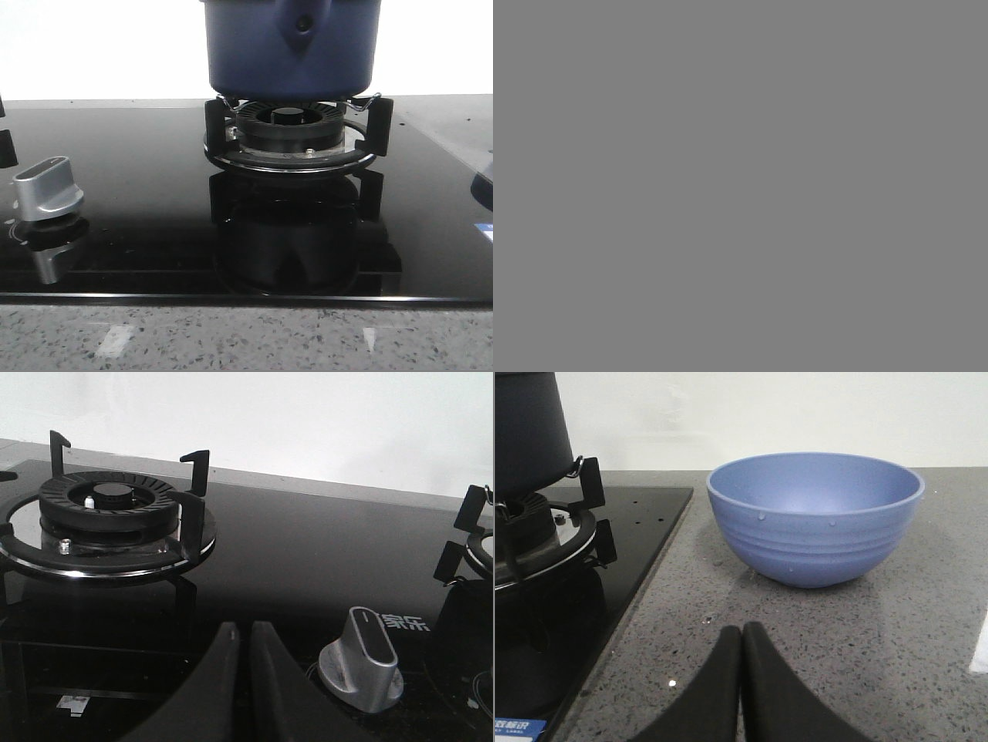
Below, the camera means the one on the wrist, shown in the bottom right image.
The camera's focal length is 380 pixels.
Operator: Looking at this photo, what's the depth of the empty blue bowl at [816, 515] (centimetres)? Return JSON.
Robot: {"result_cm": 19.7}
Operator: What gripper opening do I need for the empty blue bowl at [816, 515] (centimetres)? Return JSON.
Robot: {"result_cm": 12.0}
